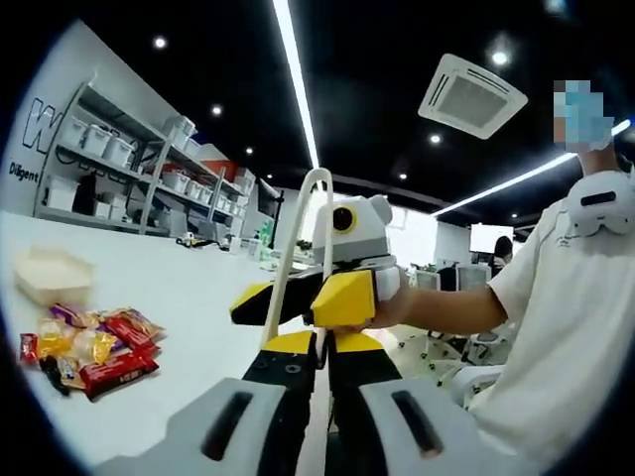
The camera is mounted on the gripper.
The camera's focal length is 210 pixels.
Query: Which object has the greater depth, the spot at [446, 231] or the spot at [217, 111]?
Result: spot at [446, 231]
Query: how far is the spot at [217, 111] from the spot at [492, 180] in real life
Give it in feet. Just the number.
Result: 17.5
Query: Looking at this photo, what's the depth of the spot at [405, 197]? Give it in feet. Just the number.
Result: 16.8
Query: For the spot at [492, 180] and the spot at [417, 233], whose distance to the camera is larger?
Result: spot at [417, 233]
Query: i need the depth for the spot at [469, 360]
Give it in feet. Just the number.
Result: 4.0
